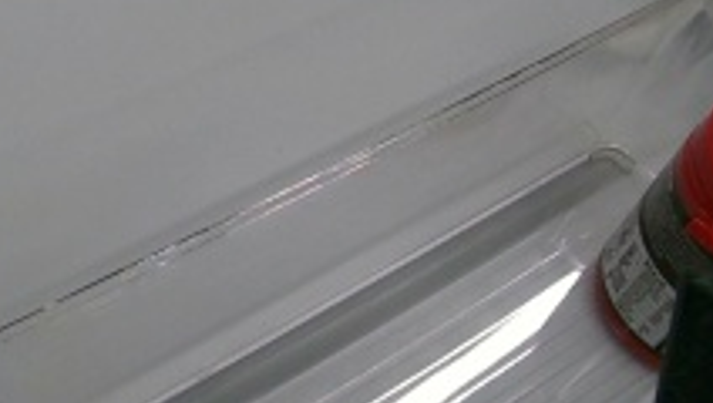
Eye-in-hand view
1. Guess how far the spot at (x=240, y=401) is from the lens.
225 millimetres
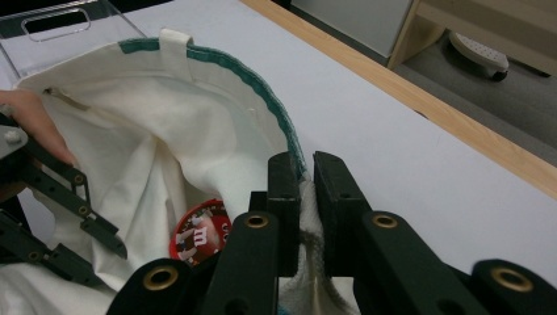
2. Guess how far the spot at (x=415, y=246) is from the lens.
62 millimetres
